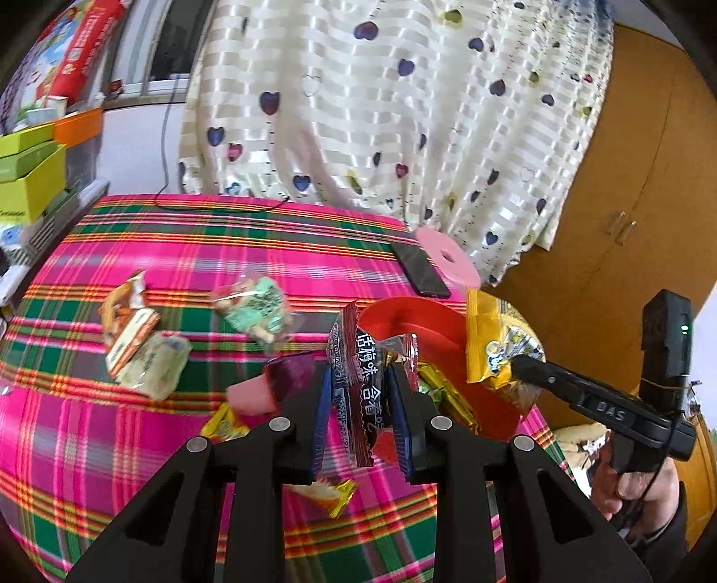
Q: Can you see a red bowl?
A: yes
Q: closer to camera: the orange-white packet located at x=127, y=323 or the spot at x=478, y=203? Reply in plain English.
A: The orange-white packet located at x=127, y=323 is in front.
Q: What's the camera-distance offset of the spot at x=293, y=72 beyond the yellow bag located at x=498, y=340? I need it in cm. Reply in plain English.
A: 25 cm more distance.
Q: Locate a pale packet with one point.
A: x=152, y=363
